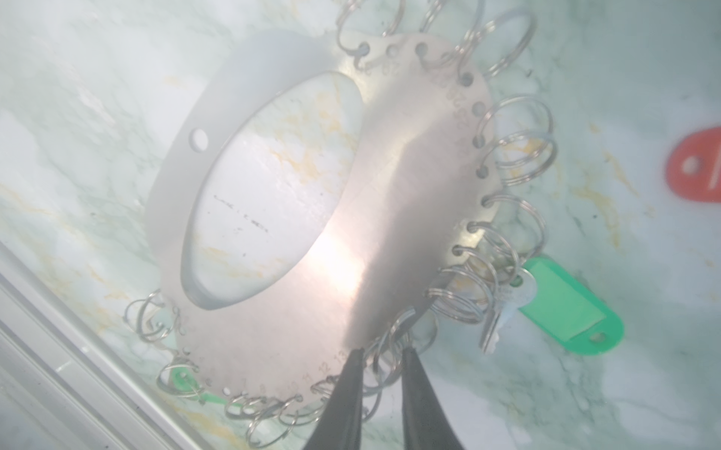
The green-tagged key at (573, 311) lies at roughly 95 millimeters from the camera.
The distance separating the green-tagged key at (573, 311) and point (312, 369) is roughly 108 millimeters.
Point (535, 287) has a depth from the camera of 96 millimeters.
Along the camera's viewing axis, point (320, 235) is 101 millimeters out.
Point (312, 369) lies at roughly 112 millimeters from the camera.
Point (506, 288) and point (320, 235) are 74 millimeters apart.
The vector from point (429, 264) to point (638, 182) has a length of 75 millimeters.
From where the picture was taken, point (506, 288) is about 97 millimeters away.
